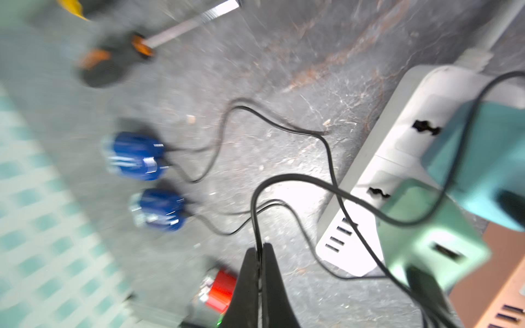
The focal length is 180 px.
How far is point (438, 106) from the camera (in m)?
0.10
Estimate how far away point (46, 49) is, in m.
0.25
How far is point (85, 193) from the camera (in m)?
0.36
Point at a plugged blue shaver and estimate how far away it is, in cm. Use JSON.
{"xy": [135, 152], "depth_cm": 21.3}
